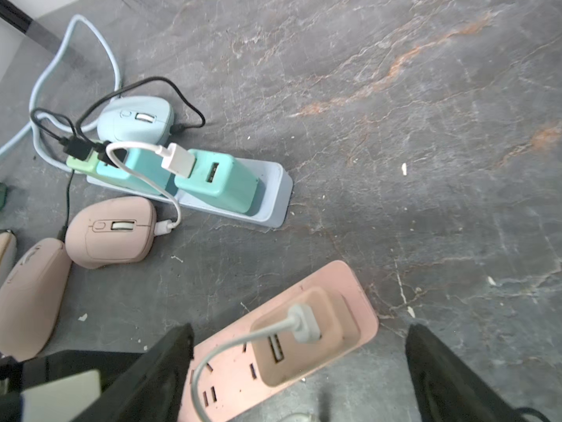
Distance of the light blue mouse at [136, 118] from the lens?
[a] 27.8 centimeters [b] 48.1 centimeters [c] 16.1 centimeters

[a] 27.8 centimeters

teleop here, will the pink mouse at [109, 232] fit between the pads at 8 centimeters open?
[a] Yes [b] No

[a] Yes

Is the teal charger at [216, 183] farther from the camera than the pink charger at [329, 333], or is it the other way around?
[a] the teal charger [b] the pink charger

[a] the teal charger

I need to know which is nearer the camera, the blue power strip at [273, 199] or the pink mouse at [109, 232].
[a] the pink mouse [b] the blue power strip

[b] the blue power strip

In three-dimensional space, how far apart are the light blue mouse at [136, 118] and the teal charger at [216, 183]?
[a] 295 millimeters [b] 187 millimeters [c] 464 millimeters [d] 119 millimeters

[b] 187 millimeters

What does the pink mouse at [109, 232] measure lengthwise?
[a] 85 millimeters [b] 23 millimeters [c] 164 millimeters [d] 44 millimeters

[a] 85 millimeters

